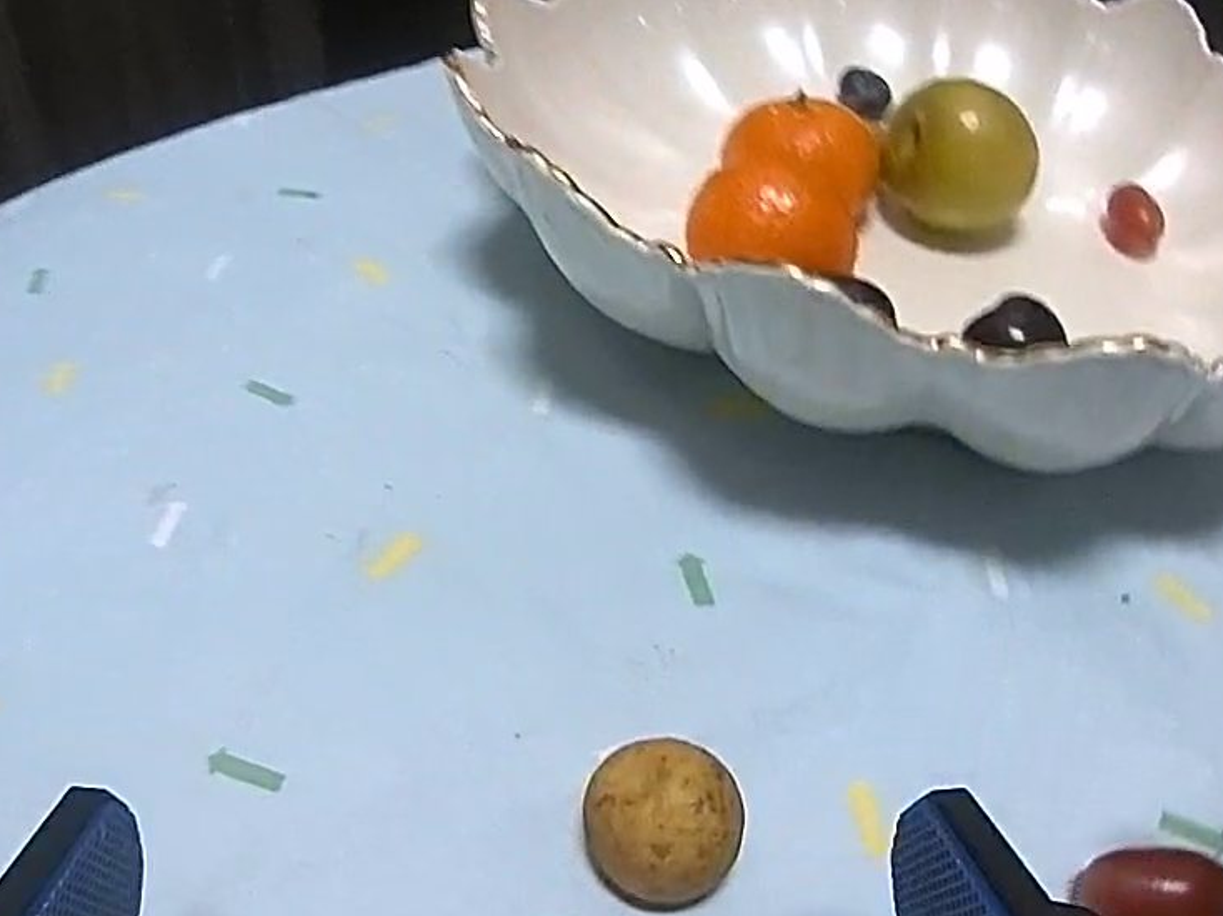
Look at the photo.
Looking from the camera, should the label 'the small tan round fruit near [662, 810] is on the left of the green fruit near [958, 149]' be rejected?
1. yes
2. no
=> 2
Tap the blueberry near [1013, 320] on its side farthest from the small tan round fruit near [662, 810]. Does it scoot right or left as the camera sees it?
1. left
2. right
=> 1
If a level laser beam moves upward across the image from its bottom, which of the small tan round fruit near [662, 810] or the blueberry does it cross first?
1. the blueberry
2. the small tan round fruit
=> 2
